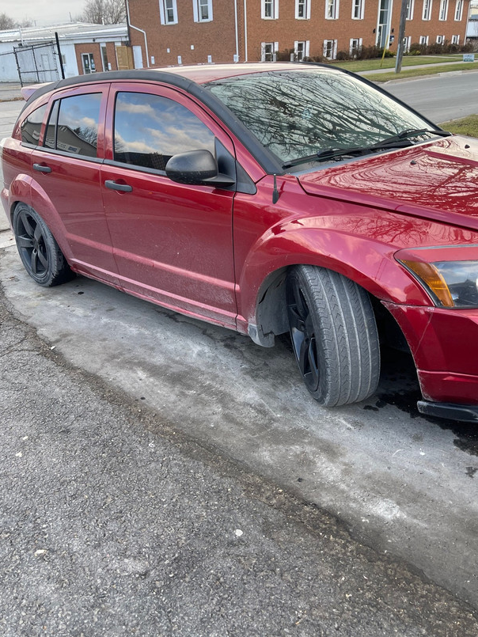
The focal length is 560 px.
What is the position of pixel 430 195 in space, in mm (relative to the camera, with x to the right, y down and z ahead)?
(852, -547, 2518)

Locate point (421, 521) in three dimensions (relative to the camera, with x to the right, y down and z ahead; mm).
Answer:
(736, 821, 2282)

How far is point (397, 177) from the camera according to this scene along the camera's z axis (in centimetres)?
276

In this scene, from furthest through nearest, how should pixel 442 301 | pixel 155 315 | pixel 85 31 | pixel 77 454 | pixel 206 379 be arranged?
pixel 85 31, pixel 155 315, pixel 206 379, pixel 77 454, pixel 442 301

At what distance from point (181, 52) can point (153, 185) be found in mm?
38053

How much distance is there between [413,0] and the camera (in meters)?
46.9

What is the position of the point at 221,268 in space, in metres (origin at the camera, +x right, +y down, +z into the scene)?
(-0.10, -0.28, 3.20)

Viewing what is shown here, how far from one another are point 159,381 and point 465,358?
70.7 inches

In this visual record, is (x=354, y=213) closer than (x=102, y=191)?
Yes

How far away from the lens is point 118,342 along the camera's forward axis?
3940 mm

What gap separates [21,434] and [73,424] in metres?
0.27

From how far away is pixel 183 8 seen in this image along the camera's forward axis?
36020mm

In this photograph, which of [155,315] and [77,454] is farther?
[155,315]

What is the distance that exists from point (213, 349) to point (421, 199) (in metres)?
1.77

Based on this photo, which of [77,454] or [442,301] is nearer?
[442,301]

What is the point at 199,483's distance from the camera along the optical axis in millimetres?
2547

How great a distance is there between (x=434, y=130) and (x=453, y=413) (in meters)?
2.17

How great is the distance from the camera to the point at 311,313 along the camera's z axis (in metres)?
2.78

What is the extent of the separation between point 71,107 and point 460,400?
3.32 m

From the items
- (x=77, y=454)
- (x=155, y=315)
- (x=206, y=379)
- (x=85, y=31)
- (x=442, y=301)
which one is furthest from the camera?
(x=85, y=31)

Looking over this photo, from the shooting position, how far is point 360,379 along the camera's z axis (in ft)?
9.16

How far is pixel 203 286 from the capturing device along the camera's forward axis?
11.0ft

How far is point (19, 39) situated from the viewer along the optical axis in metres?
49.9
